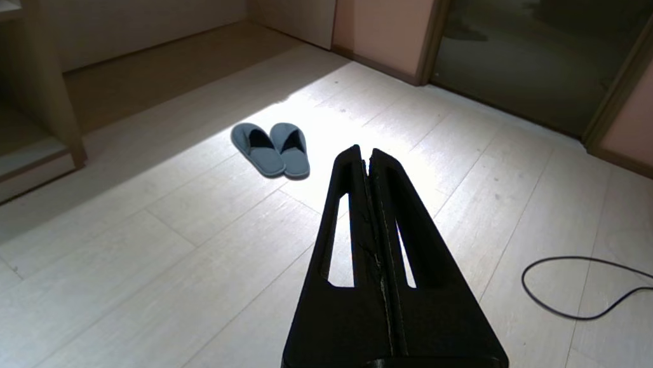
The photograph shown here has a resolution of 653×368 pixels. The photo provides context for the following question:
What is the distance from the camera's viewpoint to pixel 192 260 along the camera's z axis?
93.2cm

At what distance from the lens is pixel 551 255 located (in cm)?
105.4

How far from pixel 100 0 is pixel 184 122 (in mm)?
595

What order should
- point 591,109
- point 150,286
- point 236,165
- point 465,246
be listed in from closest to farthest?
point 150,286 < point 465,246 < point 236,165 < point 591,109

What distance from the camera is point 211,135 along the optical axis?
1.320 m

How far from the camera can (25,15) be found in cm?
87.0

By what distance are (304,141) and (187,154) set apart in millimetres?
357

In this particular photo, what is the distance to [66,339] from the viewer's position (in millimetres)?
766

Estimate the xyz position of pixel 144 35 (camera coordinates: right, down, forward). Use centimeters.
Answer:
(-74.9, -61.1, 168.0)

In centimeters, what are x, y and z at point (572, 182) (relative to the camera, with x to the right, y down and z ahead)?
(80.7, -0.7, 131.7)

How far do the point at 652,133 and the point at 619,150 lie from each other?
112 mm

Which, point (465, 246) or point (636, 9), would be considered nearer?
point (465, 246)

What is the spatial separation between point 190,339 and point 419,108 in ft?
3.877

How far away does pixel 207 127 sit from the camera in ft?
4.420

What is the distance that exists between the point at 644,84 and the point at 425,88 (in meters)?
0.758

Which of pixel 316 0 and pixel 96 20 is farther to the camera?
pixel 316 0

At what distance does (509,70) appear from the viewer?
154.8 centimetres

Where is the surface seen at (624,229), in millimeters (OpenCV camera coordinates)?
(855, 131, 1144)

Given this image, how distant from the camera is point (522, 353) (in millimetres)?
830

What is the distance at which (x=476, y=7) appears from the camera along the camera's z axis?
149.8 cm

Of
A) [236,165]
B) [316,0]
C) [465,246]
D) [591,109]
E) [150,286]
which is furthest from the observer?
[316,0]

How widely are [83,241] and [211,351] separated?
416 millimetres

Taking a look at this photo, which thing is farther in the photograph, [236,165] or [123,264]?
[236,165]
